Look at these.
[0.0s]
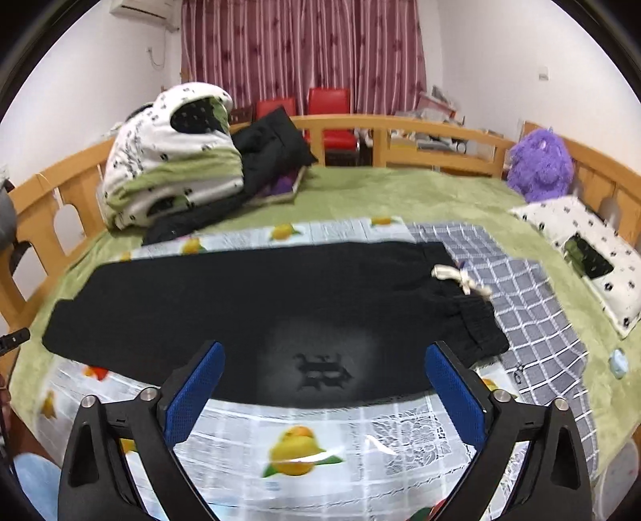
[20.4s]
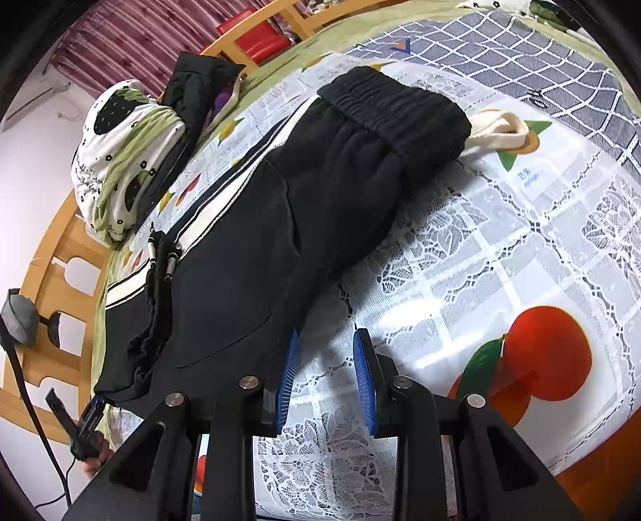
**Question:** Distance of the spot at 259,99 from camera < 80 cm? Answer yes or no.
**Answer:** yes

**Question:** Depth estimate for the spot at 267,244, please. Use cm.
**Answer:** It's about 18.6 cm away.

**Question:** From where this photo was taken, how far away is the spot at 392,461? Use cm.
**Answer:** It's 9.9 cm away.

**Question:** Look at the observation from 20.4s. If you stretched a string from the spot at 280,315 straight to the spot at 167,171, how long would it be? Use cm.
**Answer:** 68.9 cm

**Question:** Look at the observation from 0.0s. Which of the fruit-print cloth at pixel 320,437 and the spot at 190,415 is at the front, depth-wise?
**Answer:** The spot at 190,415.

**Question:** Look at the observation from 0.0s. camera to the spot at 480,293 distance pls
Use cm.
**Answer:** The spot at 480,293 sits about 35.3 cm away.

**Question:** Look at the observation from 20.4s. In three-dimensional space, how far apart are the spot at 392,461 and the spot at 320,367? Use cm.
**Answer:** Best guess: 7.3 cm.

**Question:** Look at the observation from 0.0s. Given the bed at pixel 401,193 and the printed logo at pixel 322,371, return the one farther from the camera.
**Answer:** the bed

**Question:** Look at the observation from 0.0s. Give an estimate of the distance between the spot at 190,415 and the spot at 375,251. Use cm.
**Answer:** My estimate is 45.9 cm.

